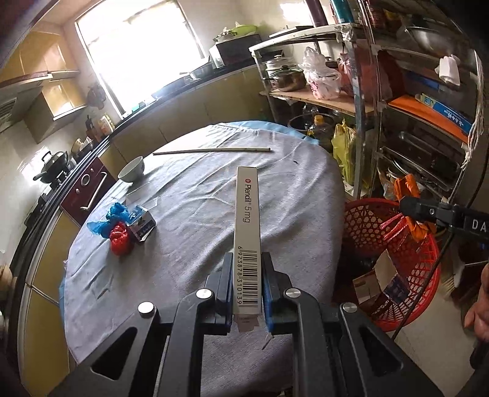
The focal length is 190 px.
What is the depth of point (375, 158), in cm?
53.6
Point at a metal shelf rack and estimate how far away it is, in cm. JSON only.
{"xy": [382, 107], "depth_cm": 38.6}
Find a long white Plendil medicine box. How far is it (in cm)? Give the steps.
Pixel: (248, 232)
Edges: (233, 249), (261, 249)
Span in the image = 261 - 233 = 28 px
Physical span ≈ 1.5 cm
Distance from the camera = focal length · physical span / span in the image = 190 · 1.5 / 28 = 10.2 cm
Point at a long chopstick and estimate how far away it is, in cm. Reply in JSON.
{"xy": [214, 150], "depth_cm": 51.5}
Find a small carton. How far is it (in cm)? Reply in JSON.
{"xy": [144, 224], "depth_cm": 34.7}
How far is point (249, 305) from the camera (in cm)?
8.6
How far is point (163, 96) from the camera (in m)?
1.302
